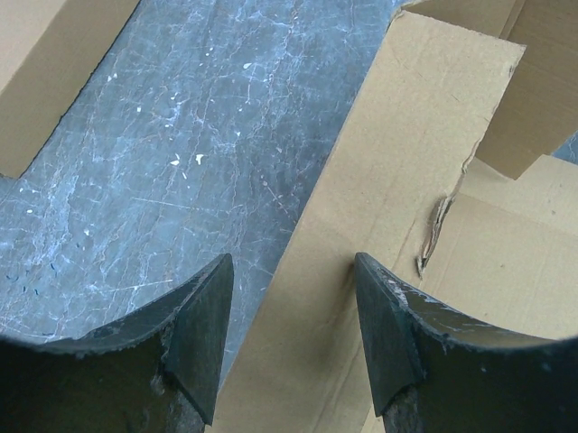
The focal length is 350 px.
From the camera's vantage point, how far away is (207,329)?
0.106 metres

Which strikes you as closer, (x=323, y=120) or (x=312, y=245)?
(x=312, y=245)

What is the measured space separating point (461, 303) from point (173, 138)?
1.029ft

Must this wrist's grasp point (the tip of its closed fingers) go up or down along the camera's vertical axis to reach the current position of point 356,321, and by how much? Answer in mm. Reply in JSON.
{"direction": "down", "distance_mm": 23}

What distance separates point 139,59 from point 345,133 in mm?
326

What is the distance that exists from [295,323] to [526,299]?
0.831 ft

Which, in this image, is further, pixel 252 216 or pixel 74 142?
pixel 74 142

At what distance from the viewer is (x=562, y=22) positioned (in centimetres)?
17.4

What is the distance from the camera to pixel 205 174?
1.140 ft

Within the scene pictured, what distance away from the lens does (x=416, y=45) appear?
16.0cm

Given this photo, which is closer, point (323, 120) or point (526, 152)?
point (526, 152)

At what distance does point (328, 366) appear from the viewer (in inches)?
5.49

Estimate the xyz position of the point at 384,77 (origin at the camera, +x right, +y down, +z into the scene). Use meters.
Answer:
(0.041, -0.063, 0.159)

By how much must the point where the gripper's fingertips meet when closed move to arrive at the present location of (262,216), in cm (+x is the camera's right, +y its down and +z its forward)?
(-2.8, -1.8, 18.5)

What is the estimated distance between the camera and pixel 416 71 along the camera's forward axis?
0.517 feet

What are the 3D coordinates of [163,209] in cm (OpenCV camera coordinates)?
(-12.8, -0.6, 34.4)

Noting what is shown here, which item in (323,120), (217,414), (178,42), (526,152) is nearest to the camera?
(217,414)

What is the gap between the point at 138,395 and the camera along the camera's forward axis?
0.204ft

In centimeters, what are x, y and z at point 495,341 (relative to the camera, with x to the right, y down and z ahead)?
(3.5, 2.2, 6.0)

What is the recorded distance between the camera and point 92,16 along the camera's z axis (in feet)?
1.163

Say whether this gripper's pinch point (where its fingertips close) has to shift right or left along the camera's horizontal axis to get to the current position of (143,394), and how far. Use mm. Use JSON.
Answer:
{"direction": "left", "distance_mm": 25}

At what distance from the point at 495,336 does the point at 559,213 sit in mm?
314

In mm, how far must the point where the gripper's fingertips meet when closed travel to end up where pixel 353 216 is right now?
33

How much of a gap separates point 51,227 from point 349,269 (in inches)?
13.24

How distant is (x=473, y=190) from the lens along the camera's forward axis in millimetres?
320

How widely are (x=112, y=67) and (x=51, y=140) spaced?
102 mm

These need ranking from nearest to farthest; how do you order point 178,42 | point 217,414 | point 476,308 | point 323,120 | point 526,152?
point 217,414 → point 526,152 → point 476,308 → point 323,120 → point 178,42
